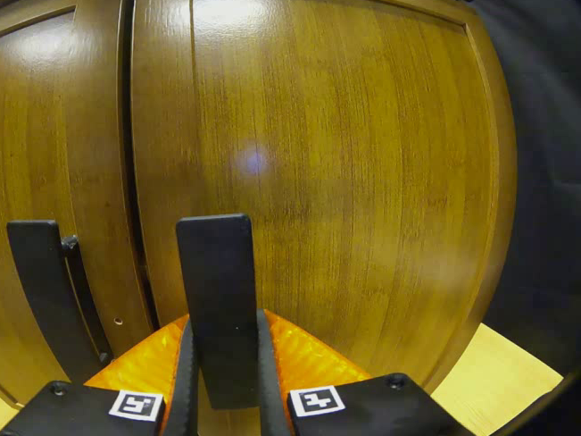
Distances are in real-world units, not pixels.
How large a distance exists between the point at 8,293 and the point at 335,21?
30.5 centimetres

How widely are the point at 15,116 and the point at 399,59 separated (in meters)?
0.244

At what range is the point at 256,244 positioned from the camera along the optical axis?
15.4 cm

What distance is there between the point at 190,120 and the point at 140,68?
4.5 cm

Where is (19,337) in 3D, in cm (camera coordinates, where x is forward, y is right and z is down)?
(13.3, -20.6, 12.2)

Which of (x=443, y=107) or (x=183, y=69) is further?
(x=443, y=107)

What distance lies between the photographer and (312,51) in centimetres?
13.5

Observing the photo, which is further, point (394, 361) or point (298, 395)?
point (394, 361)

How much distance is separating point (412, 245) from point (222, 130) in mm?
143

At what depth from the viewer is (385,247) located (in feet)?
0.571

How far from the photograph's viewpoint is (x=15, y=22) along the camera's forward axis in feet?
0.247

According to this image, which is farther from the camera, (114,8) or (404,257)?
(404,257)

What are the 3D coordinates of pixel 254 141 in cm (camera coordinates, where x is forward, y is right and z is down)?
(14.0, -1.7, -4.4)

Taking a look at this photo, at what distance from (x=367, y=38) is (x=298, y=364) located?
0.195m

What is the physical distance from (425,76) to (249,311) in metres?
0.189

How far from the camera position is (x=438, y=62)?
15.4 centimetres

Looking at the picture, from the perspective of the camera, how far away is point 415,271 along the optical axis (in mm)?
186

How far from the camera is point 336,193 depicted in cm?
15.7

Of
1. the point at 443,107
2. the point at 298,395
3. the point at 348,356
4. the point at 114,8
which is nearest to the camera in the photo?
the point at 298,395

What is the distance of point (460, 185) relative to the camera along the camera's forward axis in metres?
0.178

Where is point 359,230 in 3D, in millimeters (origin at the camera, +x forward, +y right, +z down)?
(166, 41, 9)

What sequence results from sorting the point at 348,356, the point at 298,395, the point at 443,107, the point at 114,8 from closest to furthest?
the point at 298,395, the point at 114,8, the point at 443,107, the point at 348,356

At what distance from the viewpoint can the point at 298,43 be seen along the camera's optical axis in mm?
132
